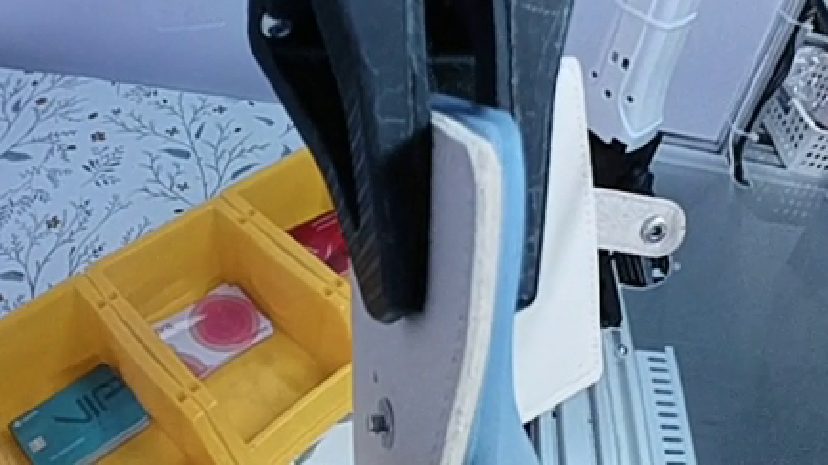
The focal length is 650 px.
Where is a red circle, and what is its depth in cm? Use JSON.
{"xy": [224, 320], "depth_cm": 46.6}
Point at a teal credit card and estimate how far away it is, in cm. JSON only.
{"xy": [96, 416], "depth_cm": 38.9}
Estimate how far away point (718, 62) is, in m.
0.680
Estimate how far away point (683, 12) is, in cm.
39.4
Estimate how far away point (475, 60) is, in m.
0.104
